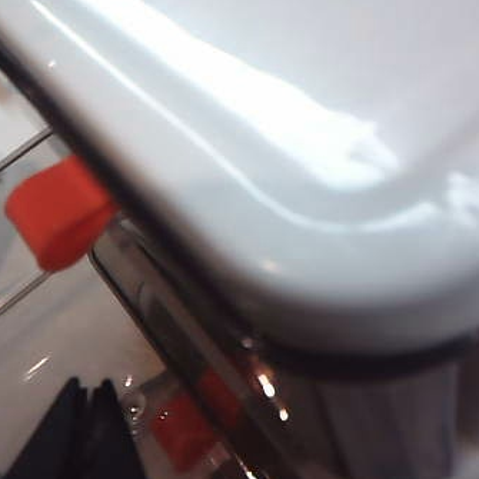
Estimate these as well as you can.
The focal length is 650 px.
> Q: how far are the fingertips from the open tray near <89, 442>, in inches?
Approximately 0.3 inches.
